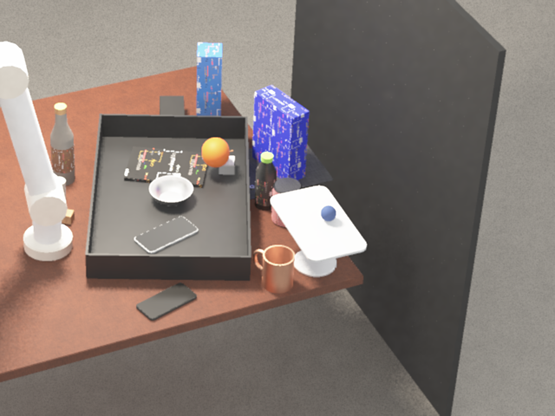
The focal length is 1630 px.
- depth at the bowl @ 171,190: 13.9 feet
- distance camera to the phone @ 166,302: 12.8 feet
- range to the bottle @ 62,146: 13.7 feet
- the bottle @ 62,146 / the phone @ 166,302 distance: 1.8 feet
- front-most of pixel 370,155, the ball @ 328,213: the ball @ 328,213
- range to pixel 221,139: 14.0 feet
